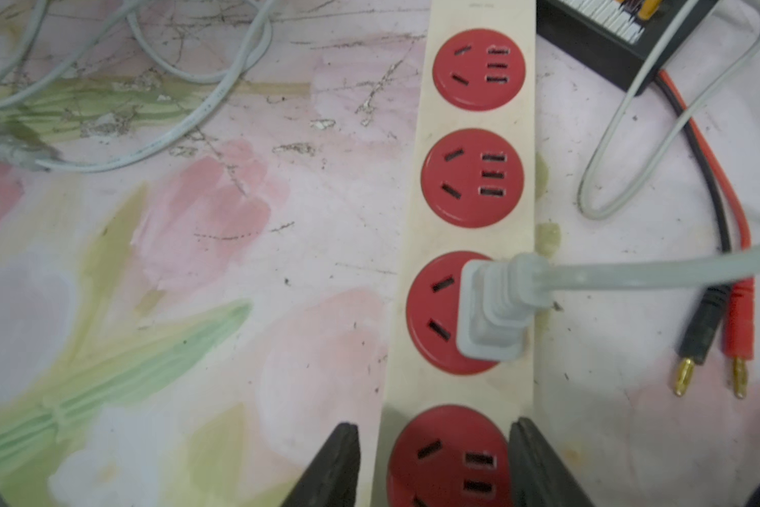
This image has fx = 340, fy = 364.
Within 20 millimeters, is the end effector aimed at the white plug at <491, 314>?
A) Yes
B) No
B) No
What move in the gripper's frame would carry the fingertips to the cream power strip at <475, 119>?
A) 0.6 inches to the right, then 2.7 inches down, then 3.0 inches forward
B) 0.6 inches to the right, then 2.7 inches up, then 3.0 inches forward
B) 0.6 inches to the right, then 2.7 inches up, then 3.0 inches forward
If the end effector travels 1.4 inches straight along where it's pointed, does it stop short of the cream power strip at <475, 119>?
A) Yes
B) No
A) Yes
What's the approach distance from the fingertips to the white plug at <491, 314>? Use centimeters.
0.6 centimeters
